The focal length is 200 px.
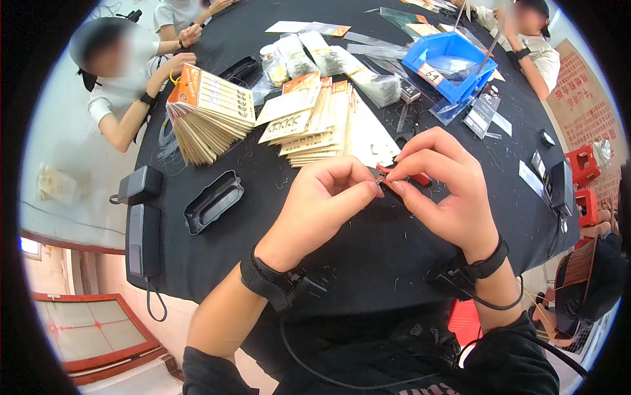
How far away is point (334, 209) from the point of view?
0.172 metres

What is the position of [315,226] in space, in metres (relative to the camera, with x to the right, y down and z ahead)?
(-0.010, 0.014, 0.174)

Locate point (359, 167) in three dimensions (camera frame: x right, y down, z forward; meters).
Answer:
(0.031, -0.041, 0.191)

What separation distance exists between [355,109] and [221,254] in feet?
0.950

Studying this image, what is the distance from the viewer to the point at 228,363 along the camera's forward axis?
204mm

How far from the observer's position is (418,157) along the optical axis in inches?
6.23

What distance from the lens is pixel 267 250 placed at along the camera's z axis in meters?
0.184

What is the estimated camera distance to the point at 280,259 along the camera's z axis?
18.1 cm

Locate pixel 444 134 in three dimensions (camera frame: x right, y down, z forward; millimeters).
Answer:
(108, -70, 153)

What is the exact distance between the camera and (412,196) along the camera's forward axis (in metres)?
0.172

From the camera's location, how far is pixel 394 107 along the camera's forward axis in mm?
289

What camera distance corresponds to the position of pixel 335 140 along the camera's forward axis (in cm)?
24.0

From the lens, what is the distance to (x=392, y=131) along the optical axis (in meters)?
0.279

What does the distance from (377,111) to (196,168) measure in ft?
1.048
